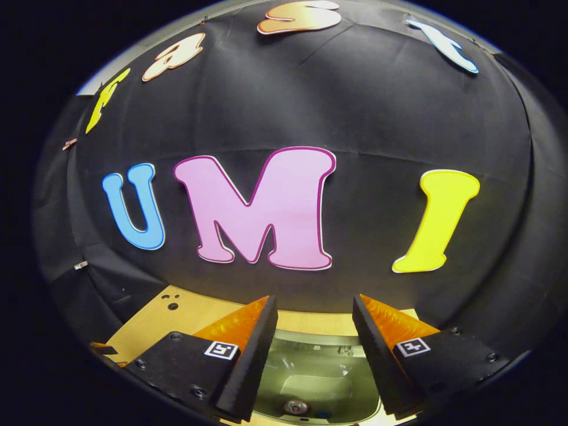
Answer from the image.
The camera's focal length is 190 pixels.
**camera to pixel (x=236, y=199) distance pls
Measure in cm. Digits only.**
37.8

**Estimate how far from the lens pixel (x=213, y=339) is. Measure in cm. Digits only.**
7.7

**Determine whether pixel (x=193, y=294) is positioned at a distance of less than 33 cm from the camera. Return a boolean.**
false

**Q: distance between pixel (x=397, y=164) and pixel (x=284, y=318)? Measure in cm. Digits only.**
64.6

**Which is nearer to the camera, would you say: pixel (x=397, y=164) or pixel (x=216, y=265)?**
pixel (x=397, y=164)

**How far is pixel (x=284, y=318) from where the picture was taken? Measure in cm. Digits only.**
58.9

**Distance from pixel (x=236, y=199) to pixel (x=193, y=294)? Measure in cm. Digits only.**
67.0

